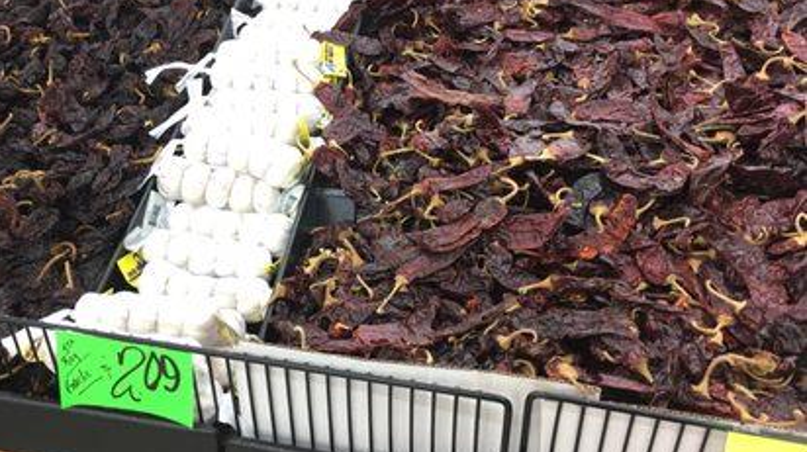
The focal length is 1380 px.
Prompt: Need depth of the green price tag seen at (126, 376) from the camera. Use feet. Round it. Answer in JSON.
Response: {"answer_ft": 5}

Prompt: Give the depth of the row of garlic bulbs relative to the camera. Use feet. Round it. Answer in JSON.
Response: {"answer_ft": 5}

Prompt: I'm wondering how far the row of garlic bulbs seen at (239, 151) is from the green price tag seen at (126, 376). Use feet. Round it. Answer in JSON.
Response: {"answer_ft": 1}

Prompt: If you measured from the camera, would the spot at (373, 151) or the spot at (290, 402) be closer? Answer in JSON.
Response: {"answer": "spot at (290, 402)"}

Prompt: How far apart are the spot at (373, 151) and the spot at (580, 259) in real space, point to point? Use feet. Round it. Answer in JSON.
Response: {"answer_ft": 1}

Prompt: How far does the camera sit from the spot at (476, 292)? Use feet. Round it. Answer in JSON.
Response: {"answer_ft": 5}

